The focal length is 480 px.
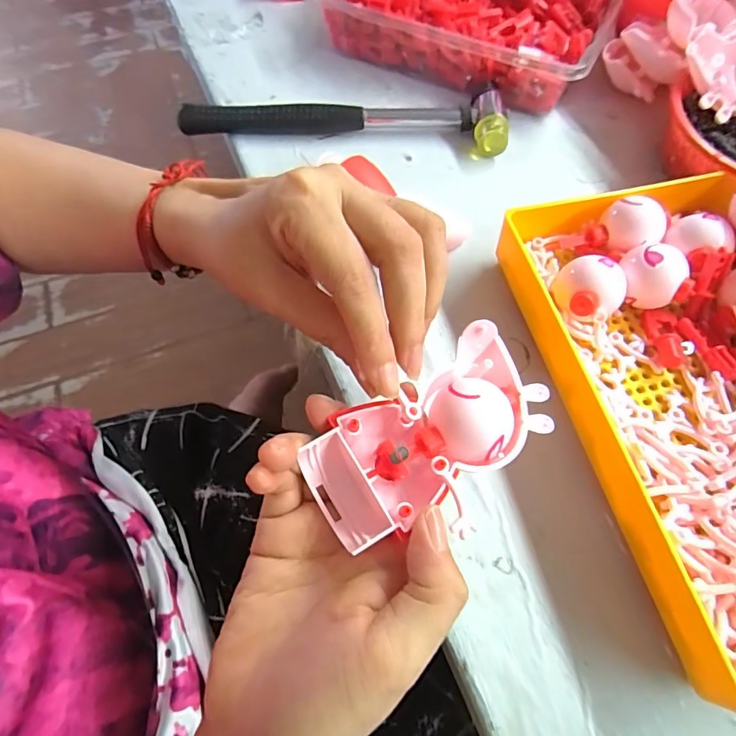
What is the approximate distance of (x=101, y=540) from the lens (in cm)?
27.4

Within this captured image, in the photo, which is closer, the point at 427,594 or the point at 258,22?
the point at 427,594

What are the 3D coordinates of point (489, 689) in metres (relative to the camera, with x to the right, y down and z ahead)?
(0.051, 0.135, 0.200)

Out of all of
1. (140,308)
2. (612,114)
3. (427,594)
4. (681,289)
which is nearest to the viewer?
(427,594)

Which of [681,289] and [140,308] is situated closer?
[681,289]

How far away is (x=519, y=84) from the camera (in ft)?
1.159

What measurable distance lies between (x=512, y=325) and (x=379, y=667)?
202 millimetres

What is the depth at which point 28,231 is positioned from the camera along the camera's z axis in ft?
0.928

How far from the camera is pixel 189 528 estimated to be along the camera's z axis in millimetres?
356

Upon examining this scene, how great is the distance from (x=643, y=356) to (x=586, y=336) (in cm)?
3.1

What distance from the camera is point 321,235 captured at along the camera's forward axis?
6.85 inches

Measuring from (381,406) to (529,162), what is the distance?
250 millimetres

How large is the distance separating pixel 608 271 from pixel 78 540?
31.9 centimetres

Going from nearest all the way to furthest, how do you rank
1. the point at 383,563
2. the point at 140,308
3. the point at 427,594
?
the point at 427,594 < the point at 383,563 < the point at 140,308

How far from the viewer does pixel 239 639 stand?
18.1 centimetres

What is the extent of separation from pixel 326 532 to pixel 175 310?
44.39 inches

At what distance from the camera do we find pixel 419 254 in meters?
0.176

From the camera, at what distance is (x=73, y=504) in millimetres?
264

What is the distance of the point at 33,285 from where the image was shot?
1202 millimetres

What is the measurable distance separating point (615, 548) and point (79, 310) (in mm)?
1290

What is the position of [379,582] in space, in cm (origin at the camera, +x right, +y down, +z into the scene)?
(0.4, 7.9, 17.5)

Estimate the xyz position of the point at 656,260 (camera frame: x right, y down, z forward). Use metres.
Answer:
(0.148, -0.055, 0.245)
